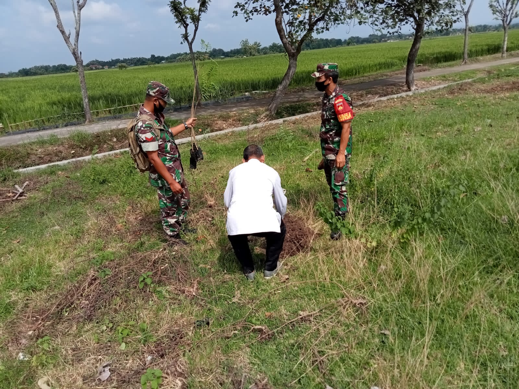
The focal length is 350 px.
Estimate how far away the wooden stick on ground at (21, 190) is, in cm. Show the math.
Edges: (26, 181), (14, 200)
Real size ~ 36.9 cm
Apparent size = sqrt((26 - 14)**2 + (200 - 181)**2) = 22 px
Distance from the camera = focal length * real size / apparent size = 350 * 36.9 / 22 = 587.0 cm
